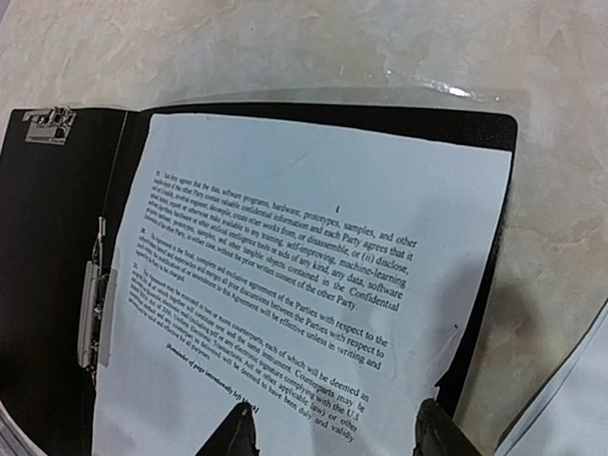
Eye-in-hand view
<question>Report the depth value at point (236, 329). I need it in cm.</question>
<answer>roughly 16.5 centimeters</answer>
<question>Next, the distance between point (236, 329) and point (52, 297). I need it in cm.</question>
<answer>roughly 21.0 centimeters</answer>
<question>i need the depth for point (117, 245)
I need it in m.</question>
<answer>roughly 0.230 meters</answer>
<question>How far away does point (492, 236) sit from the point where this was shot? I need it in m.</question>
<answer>roughly 0.110 meters</answer>
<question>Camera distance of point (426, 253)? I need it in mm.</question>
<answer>roughly 121 millimeters</answer>
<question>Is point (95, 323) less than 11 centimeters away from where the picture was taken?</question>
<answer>nope</answer>
